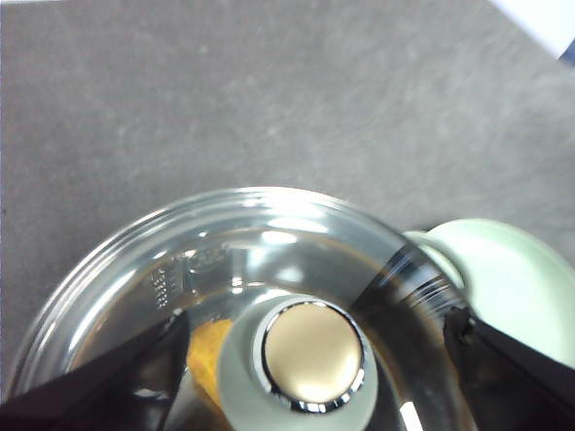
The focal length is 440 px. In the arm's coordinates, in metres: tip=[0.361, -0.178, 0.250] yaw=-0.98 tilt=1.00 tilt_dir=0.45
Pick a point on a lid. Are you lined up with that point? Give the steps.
Lid: pixel (316, 359)
Where the gripper would land, going straight down: (294, 374)
Error right in the image ≈ 0.009 m
Error up in the image ≈ 0.006 m
Image right, in the arm's axes = (cos(yaw), sin(yaw)) = (cos(-0.98), sin(-0.98)) = (0.557, -0.830)
Image up, in the arm's axes = (-sin(yaw), cos(yaw)) = (0.830, 0.557)
Move = error right × image right + error up × image up = 0.009 × (0.557, -0.830) + 0.006 × (0.830, 0.557) = (0.010, -0.004) m
New position = tip + move = (0.361, -0.178) + (0.010, -0.004) = (0.371, -0.182) m
Distance to move = √(0.010² + (-0.004)²) = 0.011 m
Lined up (within 0.02 m)? 0.011 < 0.02, so yes
